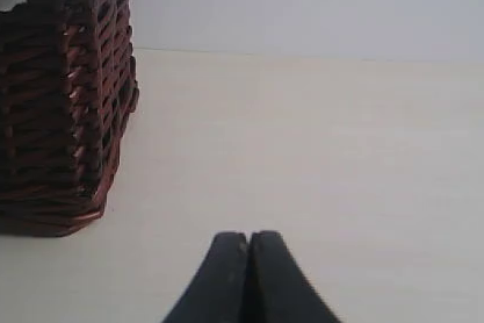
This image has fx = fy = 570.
Operator: Is the brown wicker basket seen at (2, 108) further left than the gripper is?
Robot: yes
Operator: Report the depth value at the brown wicker basket seen at (2, 108). (Unit: cm) Round it.
Robot: about 37 cm
